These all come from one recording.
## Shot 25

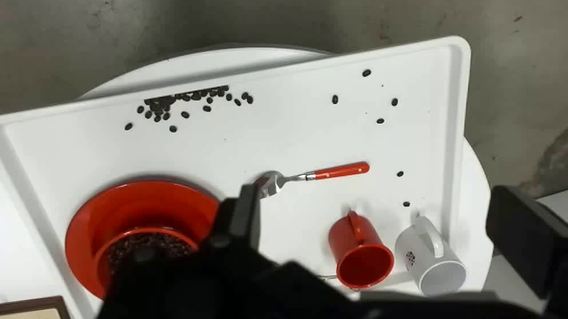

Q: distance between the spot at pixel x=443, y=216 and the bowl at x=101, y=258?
543 mm
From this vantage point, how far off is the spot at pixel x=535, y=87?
1656 mm
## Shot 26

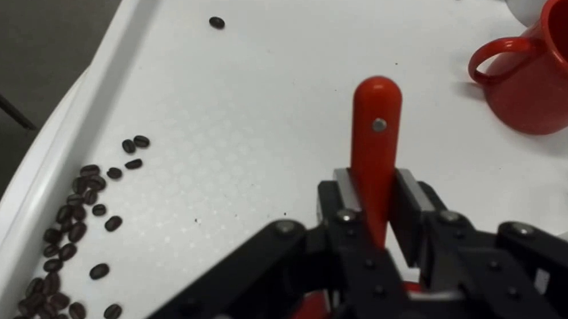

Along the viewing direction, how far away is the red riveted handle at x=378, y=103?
148 mm
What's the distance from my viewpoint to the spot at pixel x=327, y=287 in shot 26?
125 mm
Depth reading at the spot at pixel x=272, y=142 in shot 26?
312 mm
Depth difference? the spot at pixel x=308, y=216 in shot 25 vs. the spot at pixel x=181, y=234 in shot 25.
91 mm
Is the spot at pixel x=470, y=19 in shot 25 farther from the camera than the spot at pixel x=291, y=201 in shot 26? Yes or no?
yes
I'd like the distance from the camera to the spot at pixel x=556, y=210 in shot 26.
326 mm
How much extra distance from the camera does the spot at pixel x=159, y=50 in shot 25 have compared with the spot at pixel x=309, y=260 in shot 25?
620 mm
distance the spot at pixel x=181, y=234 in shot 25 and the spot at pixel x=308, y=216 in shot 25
205 mm
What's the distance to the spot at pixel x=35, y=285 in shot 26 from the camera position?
253 mm
